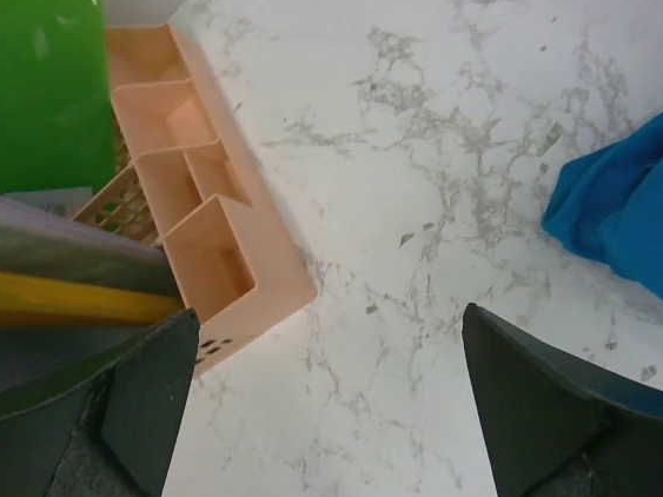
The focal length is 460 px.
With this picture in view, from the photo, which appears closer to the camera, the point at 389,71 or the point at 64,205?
the point at 389,71

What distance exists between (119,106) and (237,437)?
0.318 meters

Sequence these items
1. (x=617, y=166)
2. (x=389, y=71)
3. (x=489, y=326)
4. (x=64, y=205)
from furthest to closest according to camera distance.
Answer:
(x=64, y=205) → (x=389, y=71) → (x=617, y=166) → (x=489, y=326)

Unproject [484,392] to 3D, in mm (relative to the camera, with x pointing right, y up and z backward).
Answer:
(43, -40, -127)

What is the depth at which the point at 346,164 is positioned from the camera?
40.3 cm

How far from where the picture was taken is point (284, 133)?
1.440ft

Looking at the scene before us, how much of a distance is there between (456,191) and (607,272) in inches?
4.65

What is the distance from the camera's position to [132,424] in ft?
0.326

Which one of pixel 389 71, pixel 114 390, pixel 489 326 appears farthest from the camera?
pixel 389 71

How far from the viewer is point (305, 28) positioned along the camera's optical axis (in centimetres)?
44.8

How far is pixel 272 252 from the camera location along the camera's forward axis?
0.365 m

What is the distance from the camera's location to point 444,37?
15.02 inches

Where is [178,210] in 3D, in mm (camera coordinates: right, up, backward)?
(-130, 32, -393)

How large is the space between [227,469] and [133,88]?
0.361 metres

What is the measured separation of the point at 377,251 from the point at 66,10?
13.09 inches

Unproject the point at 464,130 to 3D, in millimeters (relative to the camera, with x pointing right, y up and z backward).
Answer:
(104, 92, -361)

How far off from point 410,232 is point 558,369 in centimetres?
27.9

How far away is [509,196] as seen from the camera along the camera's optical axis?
337 mm

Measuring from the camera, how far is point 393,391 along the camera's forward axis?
0.352m

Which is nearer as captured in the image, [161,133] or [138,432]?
[138,432]

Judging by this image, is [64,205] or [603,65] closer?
[603,65]

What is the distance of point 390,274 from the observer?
1.210ft
